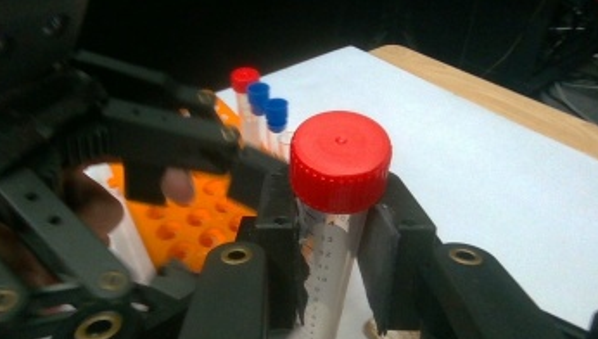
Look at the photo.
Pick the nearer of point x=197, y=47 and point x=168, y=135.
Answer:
point x=168, y=135
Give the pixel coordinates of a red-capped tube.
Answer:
x=332, y=230
